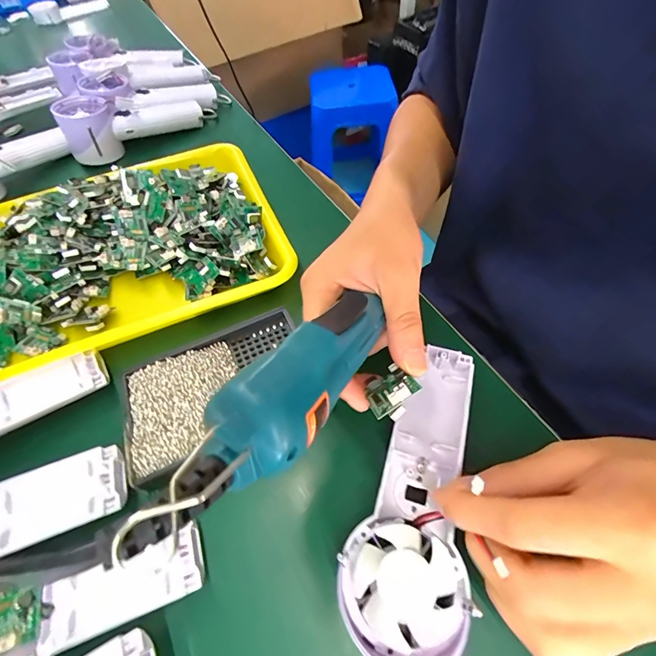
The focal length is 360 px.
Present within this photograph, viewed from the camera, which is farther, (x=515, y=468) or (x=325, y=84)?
(x=325, y=84)

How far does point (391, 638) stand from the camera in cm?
15.7

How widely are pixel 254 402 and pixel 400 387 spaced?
0.096 metres

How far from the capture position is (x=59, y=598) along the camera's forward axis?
0.197 metres

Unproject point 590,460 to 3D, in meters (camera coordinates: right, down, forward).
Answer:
(0.127, 0.064, 0.172)

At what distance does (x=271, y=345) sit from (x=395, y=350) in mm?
117

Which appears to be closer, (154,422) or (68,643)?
(68,643)

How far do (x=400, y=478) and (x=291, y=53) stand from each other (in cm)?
134.5

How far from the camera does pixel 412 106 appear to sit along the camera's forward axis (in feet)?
1.156

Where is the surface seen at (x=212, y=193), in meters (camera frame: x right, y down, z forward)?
(-0.117, -0.137, 0.363)

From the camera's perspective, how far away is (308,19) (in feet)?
3.644

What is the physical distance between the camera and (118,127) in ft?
1.480

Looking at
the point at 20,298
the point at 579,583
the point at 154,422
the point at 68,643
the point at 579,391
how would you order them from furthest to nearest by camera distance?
the point at 20,298 > the point at 579,391 > the point at 154,422 > the point at 68,643 > the point at 579,583

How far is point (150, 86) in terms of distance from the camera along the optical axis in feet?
1.665

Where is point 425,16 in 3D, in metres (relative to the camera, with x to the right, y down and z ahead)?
(0.311, -0.993, 1.136)

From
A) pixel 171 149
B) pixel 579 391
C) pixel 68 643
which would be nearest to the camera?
pixel 68 643

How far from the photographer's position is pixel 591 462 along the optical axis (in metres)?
0.171

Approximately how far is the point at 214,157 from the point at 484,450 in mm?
429

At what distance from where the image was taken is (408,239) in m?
0.229

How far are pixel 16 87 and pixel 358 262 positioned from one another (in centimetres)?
68.1

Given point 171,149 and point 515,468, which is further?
point 171,149

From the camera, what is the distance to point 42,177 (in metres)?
0.468

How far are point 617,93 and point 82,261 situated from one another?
1.351 ft
